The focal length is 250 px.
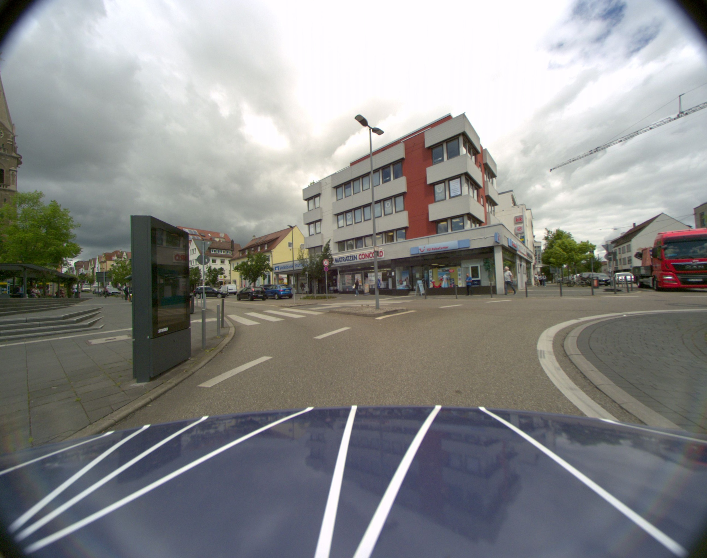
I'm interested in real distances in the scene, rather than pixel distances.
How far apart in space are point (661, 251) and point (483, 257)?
32.7 feet

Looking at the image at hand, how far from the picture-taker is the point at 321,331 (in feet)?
26.3

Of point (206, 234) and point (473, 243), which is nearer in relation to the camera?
point (473, 243)

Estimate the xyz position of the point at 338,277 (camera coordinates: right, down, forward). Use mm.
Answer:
(-2077, -559, 31664)

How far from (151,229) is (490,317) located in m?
10.0

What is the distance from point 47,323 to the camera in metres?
8.38

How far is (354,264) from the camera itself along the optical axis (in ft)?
86.3

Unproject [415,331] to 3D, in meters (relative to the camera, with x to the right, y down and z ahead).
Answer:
(1.82, 1.50, 7.45)

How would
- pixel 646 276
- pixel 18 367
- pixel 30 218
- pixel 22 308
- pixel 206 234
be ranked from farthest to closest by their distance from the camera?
1. pixel 206 234
2. pixel 30 218
3. pixel 646 276
4. pixel 22 308
5. pixel 18 367

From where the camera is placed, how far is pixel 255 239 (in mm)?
59993

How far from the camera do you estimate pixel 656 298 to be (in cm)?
1230

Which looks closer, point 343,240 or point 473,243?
point 473,243

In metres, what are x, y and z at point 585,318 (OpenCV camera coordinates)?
(7.80, 1.23, 8.40)

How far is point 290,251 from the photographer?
4787 cm

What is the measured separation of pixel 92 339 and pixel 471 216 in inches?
986

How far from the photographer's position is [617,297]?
13.5 metres

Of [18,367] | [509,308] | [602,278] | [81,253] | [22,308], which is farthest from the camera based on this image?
[81,253]

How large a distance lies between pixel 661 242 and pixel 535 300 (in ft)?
32.9

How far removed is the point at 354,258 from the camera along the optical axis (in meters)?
26.1

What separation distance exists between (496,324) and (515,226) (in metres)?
35.6

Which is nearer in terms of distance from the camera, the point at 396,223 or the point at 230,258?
the point at 396,223

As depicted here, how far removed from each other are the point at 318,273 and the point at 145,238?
1973 cm

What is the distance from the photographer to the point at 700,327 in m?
6.38
